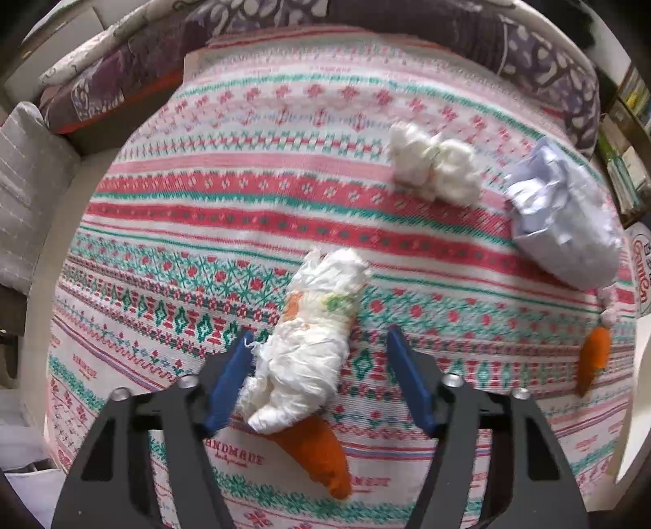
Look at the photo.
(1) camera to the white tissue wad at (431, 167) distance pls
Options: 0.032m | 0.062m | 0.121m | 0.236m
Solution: 0.121m
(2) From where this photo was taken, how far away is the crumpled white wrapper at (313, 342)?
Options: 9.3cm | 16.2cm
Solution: 9.3cm
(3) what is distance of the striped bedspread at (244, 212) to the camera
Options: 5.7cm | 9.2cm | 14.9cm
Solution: 14.9cm
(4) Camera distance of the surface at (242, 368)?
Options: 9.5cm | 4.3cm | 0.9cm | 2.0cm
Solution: 9.5cm
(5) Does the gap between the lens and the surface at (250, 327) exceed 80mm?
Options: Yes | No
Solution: Yes
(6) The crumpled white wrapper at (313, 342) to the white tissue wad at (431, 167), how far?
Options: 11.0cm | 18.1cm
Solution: 11.0cm
